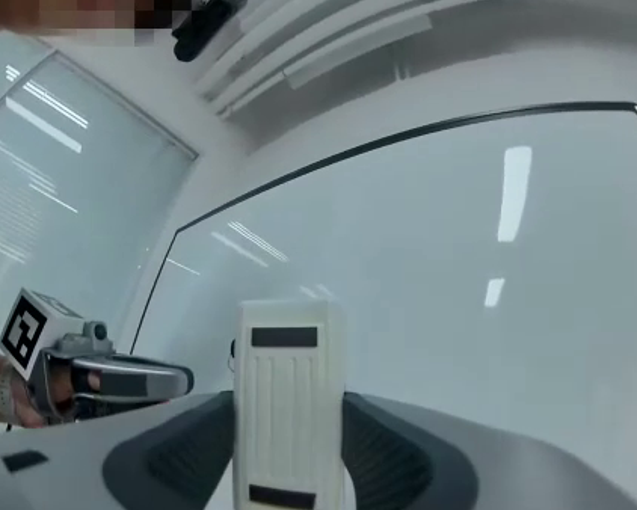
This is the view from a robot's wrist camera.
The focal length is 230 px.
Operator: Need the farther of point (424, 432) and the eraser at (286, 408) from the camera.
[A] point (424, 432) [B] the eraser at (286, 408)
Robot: B
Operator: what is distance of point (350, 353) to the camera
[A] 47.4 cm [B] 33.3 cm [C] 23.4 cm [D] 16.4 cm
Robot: C
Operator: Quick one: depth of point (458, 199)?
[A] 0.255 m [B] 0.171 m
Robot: A
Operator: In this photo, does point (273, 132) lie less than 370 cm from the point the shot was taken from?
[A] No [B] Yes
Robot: B
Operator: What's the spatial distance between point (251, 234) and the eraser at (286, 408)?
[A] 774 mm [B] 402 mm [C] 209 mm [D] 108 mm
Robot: B
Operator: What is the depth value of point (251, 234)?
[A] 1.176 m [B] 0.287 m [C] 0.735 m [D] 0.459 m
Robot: D
